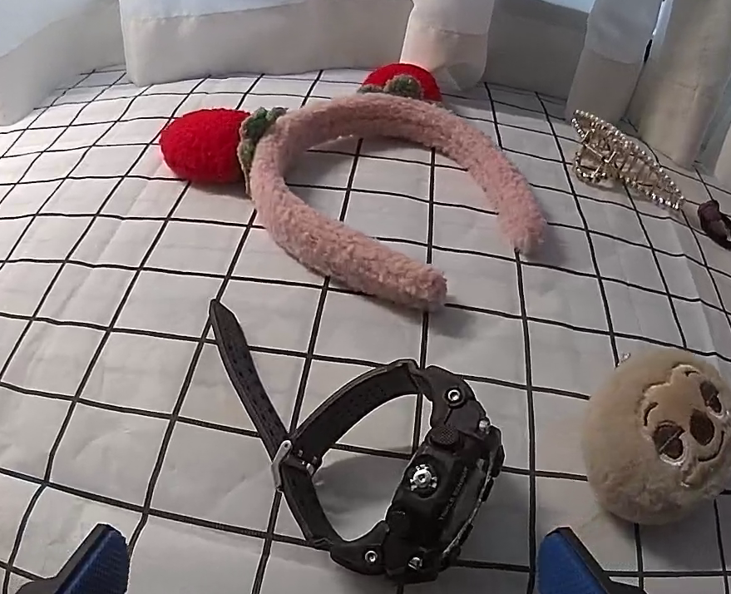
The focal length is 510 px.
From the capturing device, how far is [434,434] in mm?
131

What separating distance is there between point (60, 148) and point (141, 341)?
0.219 meters

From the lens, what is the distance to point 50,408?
0.595ft

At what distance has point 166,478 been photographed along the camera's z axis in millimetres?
167

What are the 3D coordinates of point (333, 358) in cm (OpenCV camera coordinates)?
(-1.3, 2.5, 20.9)

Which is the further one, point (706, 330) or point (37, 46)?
point (37, 46)

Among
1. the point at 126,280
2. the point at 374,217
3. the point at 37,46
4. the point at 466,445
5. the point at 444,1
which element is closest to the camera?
the point at 466,445

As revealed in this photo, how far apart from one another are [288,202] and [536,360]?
0.439ft

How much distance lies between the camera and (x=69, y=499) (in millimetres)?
156

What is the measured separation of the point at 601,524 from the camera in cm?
16.6

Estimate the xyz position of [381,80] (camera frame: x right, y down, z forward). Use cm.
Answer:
(1.2, -14.9, 32.8)

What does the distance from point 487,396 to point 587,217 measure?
6.17 inches

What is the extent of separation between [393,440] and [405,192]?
15.4 centimetres

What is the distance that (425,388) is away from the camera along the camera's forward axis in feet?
0.496

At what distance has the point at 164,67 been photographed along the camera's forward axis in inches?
14.94

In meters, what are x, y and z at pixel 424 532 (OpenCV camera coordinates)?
(0.016, 0.060, 0.122)

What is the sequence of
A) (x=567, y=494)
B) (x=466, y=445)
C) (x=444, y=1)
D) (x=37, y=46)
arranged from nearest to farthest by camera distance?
(x=466, y=445), (x=567, y=494), (x=444, y=1), (x=37, y=46)

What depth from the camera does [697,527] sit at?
0.166 metres

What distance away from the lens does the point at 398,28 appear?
398mm

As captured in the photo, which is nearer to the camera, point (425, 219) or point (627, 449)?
point (627, 449)

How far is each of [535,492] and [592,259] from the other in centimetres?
14.6

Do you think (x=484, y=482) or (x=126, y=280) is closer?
(x=484, y=482)

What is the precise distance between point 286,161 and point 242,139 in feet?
0.094
